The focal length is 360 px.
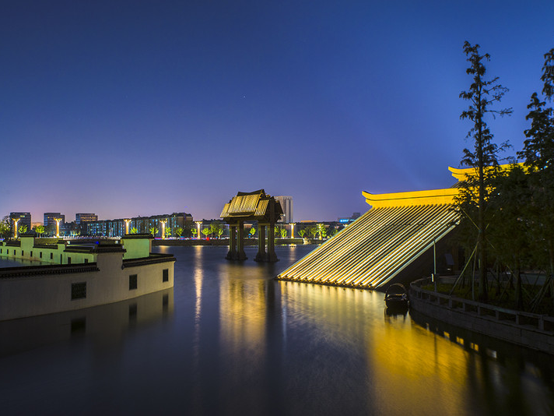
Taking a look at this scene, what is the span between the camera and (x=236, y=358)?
43.4ft

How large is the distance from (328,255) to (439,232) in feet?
39.3

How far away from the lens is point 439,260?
34029mm

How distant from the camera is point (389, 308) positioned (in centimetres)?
2294

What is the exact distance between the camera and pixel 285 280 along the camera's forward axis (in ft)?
121

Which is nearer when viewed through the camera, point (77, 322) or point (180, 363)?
point (180, 363)

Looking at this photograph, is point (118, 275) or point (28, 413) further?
point (118, 275)

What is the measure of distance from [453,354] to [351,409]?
6655mm

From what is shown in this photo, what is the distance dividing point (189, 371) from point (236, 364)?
169 centimetres

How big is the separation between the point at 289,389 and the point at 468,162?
58.7 feet

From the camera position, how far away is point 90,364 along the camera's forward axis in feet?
41.1

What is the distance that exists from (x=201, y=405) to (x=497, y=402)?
318 inches

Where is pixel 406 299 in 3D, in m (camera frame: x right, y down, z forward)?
(8.66, 6.13, 23.92)

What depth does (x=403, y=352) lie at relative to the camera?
1416 centimetres

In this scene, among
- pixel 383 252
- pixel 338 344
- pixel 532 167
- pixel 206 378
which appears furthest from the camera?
pixel 383 252

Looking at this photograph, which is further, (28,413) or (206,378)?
(206,378)

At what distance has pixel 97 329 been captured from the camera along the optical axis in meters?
17.1

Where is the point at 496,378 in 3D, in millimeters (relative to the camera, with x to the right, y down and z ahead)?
(7016, 5462, 11462)

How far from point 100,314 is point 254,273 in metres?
25.2

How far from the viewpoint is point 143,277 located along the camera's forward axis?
2760 centimetres

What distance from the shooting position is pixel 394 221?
140 ft

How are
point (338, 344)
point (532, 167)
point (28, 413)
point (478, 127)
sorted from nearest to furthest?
point (28, 413) < point (338, 344) < point (532, 167) < point (478, 127)

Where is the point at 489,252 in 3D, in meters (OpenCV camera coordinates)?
(12.72, 2.64, 21.47)
